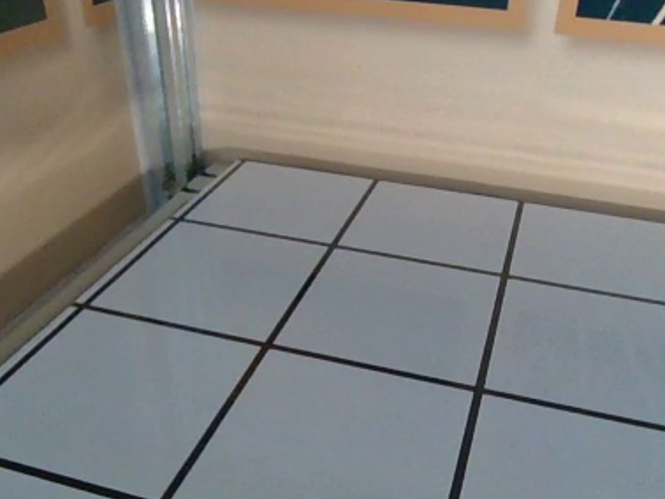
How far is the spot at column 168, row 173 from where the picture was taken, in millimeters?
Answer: 532 millimeters
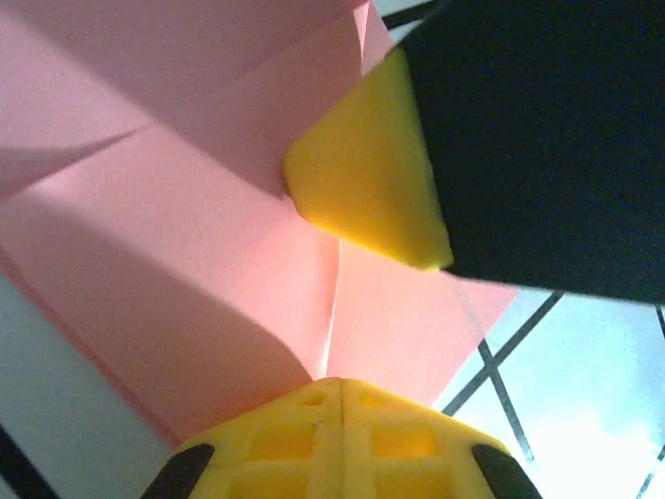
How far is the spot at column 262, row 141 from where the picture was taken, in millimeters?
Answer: 88 millimeters
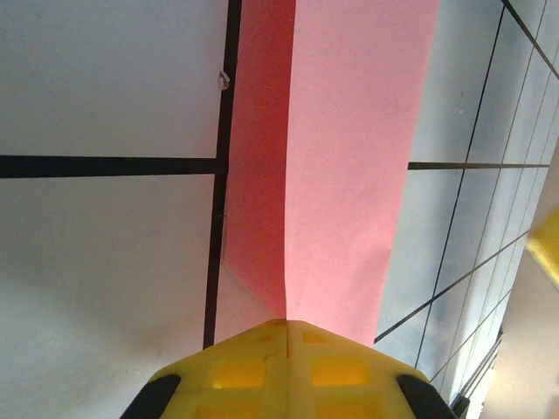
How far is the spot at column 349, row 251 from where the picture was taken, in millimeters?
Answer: 143 millimeters
